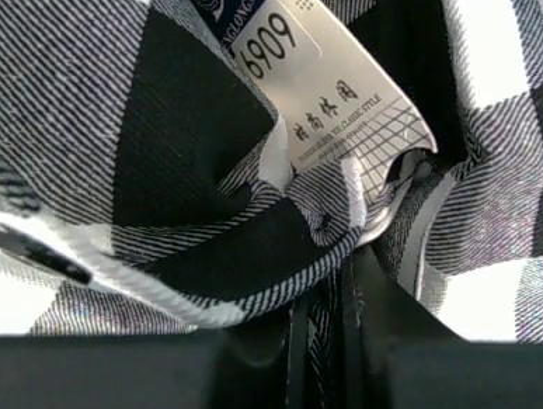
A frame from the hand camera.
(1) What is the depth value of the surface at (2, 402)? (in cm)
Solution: 3.4
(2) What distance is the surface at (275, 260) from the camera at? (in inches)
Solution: 3.9
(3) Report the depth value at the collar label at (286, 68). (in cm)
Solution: 10.8
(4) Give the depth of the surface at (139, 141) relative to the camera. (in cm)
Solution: 9.2
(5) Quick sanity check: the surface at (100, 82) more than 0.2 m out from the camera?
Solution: No.
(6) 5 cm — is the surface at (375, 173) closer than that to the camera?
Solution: No.
